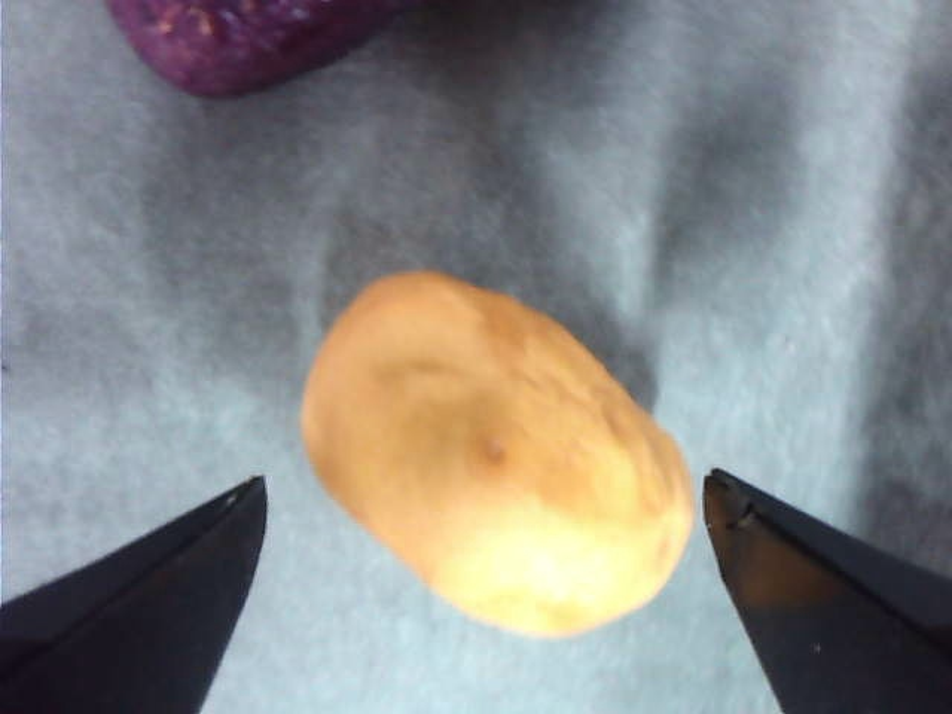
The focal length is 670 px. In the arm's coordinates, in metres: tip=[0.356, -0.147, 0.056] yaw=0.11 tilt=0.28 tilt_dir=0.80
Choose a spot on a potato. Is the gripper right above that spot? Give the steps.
Potato: at (499, 454)
Where the gripper would land: (487, 494)
Error right in the picture: about -0.001 m
Error up in the picture: about 0.012 m
Picture right, in the arm's axes = (cos(yaw), sin(yaw)) = (cos(0.11), sin(0.11)) = (0.994, 0.110)
Picture up, in the arm's axes = (-sin(yaw), cos(yaw)) = (-0.110, 0.994)
Move = error right * picture right + error up * picture up = -0.001 * (0.994, 0.110) + 0.012 * (-0.110, 0.994) = (-0.002, 0.012) m
Target = tip + move = (0.356, -0.147) + (-0.002, 0.012) = (0.354, -0.135) m
Distance to move = sqrt((-0.002)^2 + 0.012^2) = 0.012 m
Lined up (within 0.02 m)? 0.012 < 0.02, so yes
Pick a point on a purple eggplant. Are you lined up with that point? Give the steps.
Purple eggplant: at (240, 36)
Where the gripper would land: (487, 494)
Error right in the picture: about -0.042 m
Error up in the picture: about 0.085 m
Picture right, in the arm's axes = (cos(yaw), sin(yaw)) = (cos(0.11), sin(0.11)) = (0.994, 0.110)
Picture up, in the arm's axes = (-sin(yaw), cos(yaw)) = (-0.110, 0.994)
Move = error right * picture right + error up * picture up = -0.042 * (0.994, 0.110) + 0.085 * (-0.110, 0.994) = (-0.051, 0.080) m
Target = tip + move = (0.356, -0.147) + (-0.051, 0.080) = (0.305, -0.067) m
Distance to move = sqrt((-0.051)^2 + 0.080^2) = 0.095 m
Lined up (within 0.02 m)? 0.095 >= 0.02, so no
